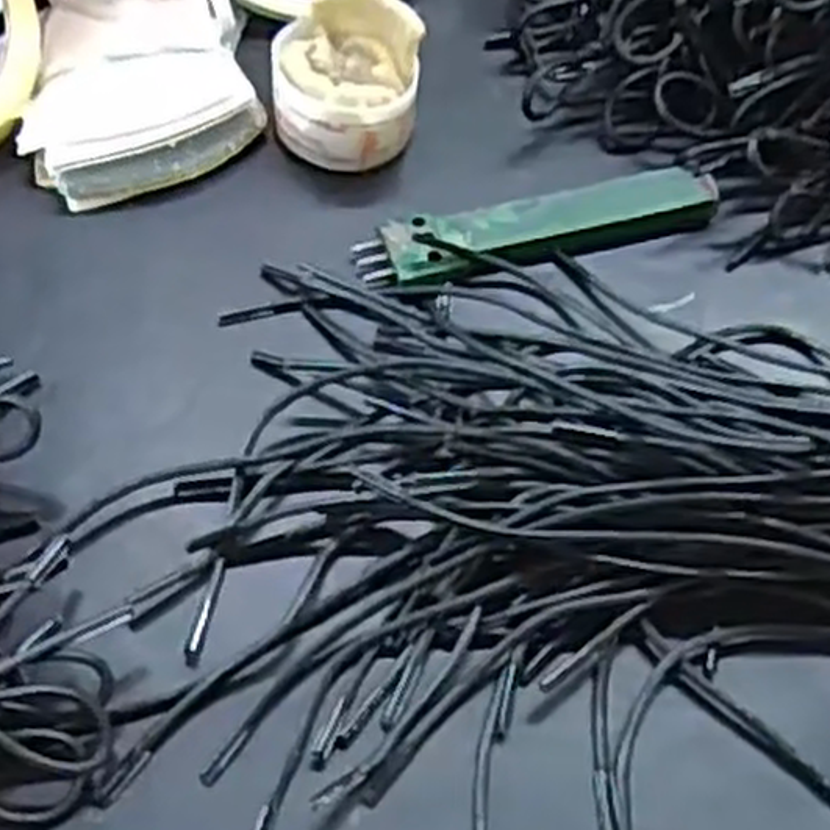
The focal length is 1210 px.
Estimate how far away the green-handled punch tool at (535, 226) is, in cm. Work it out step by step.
Opposite edges: (353, 263), (718, 193)
Physical span across the line of sight ≈ 11.0 cm
Apparent span = sqrt((718 - 353)^2 + (263 - 193)^2) = 372 px
Distance from the camera = focal length * physical span / apparent span = 1210 * 11.0 / 372 = 35.8 cm
